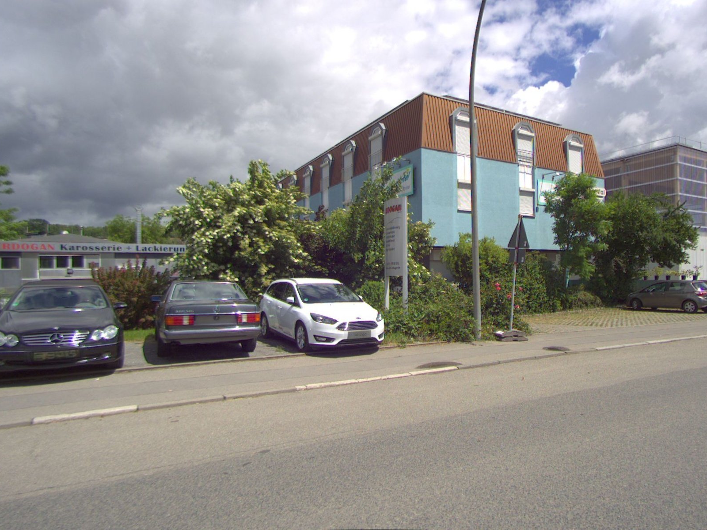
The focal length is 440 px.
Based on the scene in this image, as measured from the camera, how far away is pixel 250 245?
13.8 m

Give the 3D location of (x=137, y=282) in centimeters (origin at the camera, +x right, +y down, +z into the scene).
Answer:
(-682, 53, 1423)

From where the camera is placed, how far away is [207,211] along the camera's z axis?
13.1 m

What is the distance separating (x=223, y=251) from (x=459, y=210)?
45.0ft

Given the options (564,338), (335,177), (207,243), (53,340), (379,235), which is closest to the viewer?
(53,340)

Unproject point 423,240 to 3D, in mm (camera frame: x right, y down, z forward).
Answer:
(2590, -869, 15937)

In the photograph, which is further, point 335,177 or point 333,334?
point 335,177

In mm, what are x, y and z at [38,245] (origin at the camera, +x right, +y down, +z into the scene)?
(-19919, -1187, 28846)

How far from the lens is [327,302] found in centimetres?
888

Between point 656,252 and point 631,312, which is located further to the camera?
point 656,252

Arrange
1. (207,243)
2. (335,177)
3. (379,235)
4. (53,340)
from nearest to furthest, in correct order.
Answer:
1. (53,340)
2. (207,243)
3. (379,235)
4. (335,177)

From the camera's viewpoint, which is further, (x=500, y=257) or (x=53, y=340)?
(x=500, y=257)

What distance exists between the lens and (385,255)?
12.0m

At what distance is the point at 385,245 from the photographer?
469 inches

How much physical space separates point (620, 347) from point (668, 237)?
16.8 m

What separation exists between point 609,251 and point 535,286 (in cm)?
631

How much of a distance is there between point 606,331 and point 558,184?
1323 cm

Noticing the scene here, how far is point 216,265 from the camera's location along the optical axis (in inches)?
544

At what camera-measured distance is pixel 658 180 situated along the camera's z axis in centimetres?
3980

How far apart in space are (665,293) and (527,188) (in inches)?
365

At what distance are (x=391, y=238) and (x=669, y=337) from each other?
7.73 meters

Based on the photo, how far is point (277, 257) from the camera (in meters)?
14.8

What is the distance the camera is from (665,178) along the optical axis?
40584 millimetres
